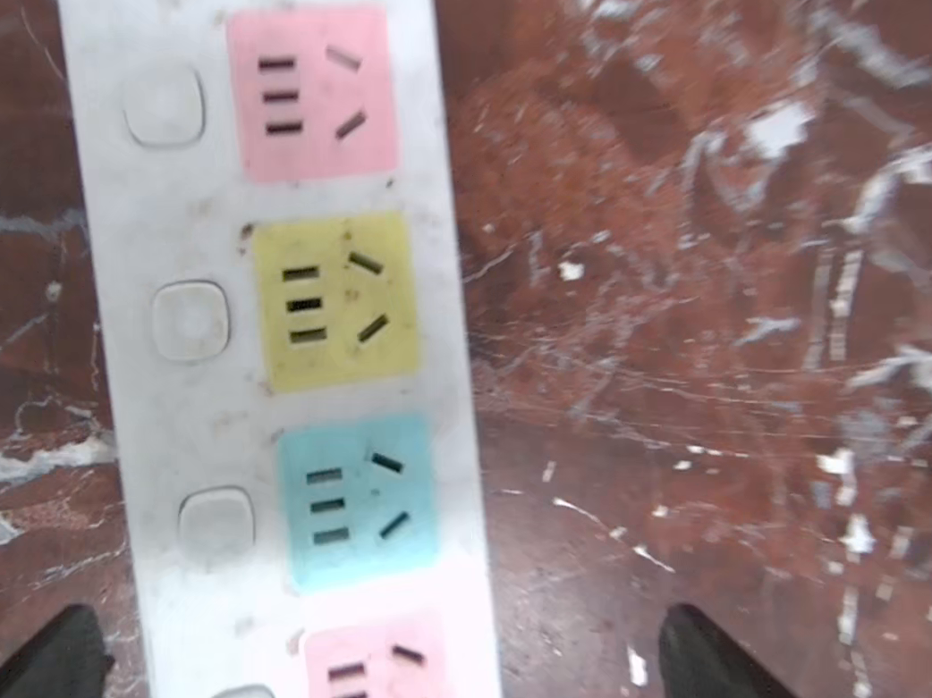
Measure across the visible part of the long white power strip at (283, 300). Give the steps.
True size ≈ 7.7 cm
Opposite edges: (102, 319), (460, 283)
Apparent size = √((460 − 102)² + (319 − 283)²) = 360 px
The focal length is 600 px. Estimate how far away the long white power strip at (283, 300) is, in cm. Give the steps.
Distance = focal length × true size / apparent size = 600 × 7.7 / 360 = 12.8 cm
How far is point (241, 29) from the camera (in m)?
0.127
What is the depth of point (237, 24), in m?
0.127
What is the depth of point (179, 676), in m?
0.129
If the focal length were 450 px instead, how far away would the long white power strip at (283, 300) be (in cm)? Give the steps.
Distance = focal length × true size / apparent size = 450 × 7.7 / 360 = 9.6 cm
